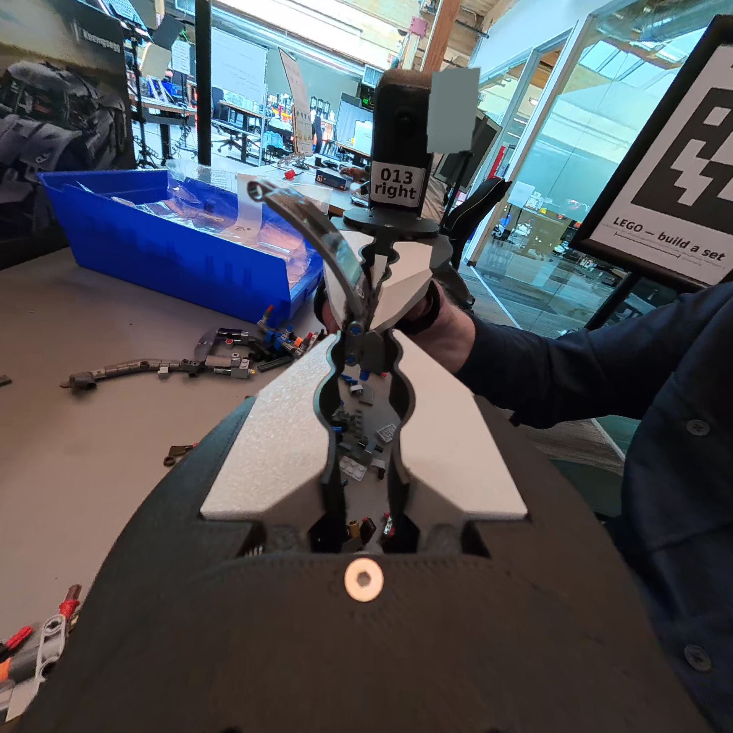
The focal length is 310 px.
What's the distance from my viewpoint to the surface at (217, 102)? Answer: That's 4.547 meters.
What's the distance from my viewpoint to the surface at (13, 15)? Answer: That's 0.300 meters.
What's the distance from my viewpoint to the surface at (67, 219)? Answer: That's 0.354 meters.
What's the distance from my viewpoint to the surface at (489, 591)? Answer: That's 0.048 meters.
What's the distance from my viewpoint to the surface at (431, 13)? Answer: That's 4.537 meters.
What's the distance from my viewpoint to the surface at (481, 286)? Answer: That's 3.597 meters.
